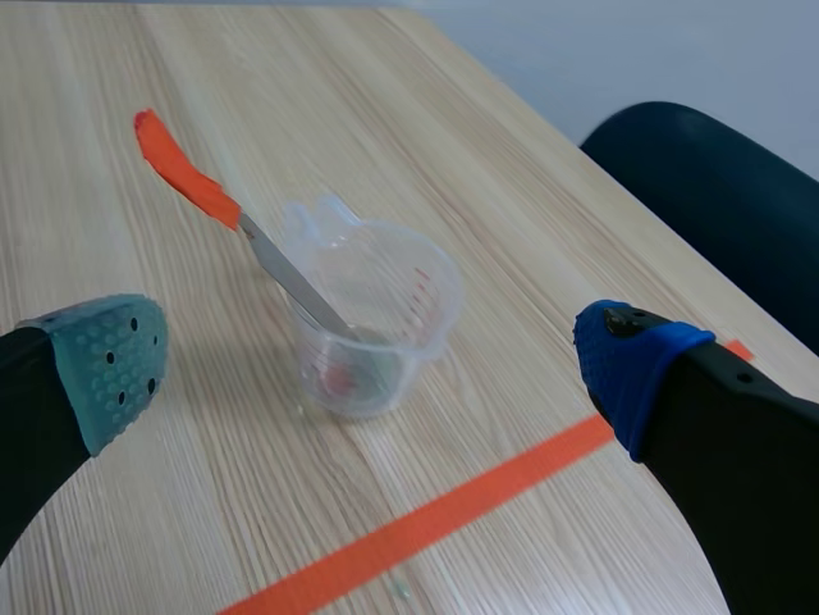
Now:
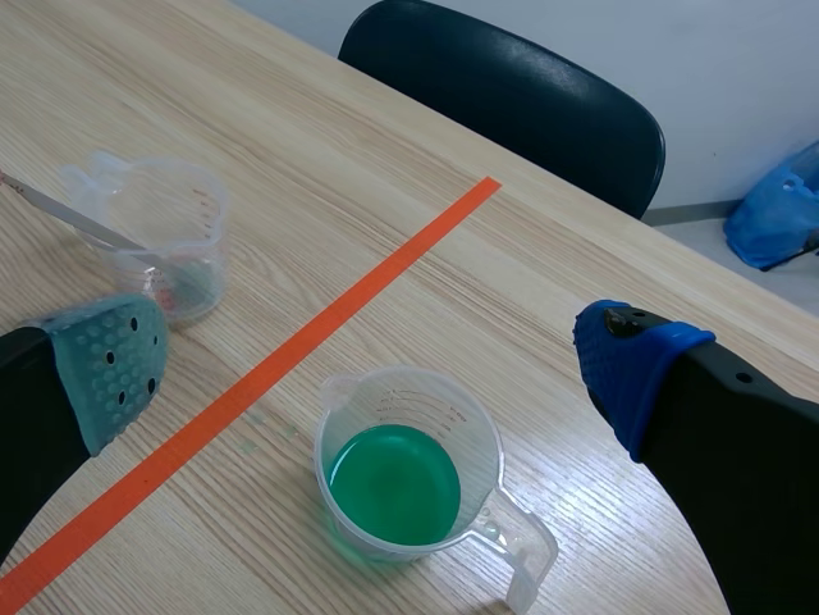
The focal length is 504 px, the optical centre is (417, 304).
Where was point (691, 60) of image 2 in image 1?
out of view
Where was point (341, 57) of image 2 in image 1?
[583, 147]
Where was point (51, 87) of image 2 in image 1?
[295, 107]
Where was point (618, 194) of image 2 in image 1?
out of view
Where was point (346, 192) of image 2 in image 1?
[564, 307]
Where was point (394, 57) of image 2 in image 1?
[646, 163]
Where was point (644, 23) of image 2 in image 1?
out of view
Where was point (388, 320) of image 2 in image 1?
[588, 502]
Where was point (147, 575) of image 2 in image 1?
out of view
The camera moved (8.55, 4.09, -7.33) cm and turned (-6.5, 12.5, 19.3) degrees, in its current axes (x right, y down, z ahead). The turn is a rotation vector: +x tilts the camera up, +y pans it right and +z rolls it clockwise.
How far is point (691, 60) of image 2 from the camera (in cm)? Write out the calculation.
In image 1: out of view, so can't triangulate
Estimated depth ≈ 118.4 cm
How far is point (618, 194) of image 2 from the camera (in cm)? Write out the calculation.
In image 1: out of view, so can't triangulate
Estimated depth ≈ 54.5 cm
